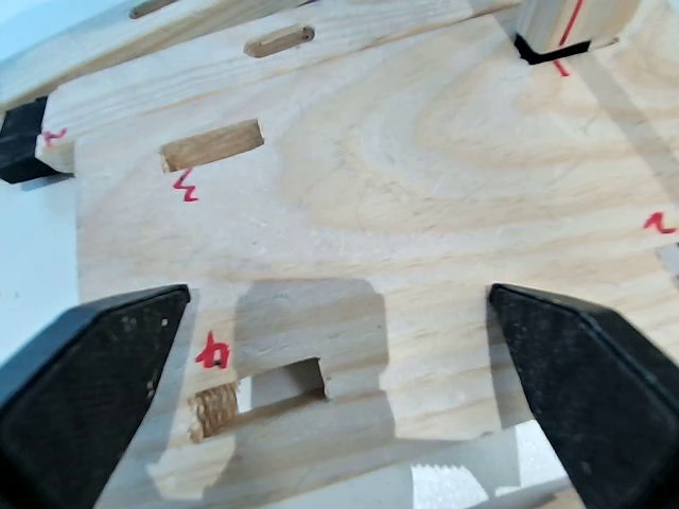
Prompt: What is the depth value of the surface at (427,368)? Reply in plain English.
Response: 9.5cm from the camera.

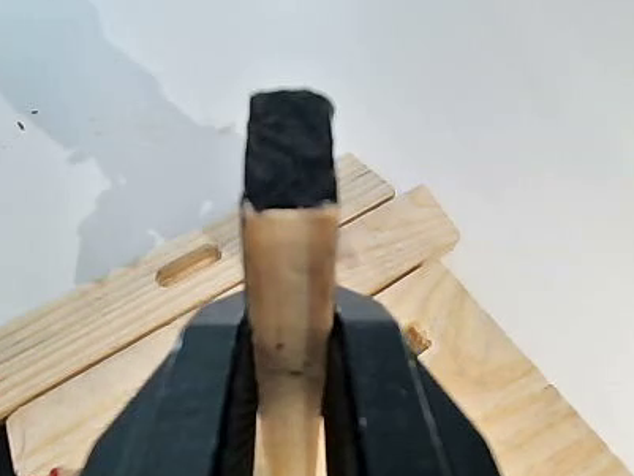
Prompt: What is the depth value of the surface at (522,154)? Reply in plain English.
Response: 30.3cm from the camera.

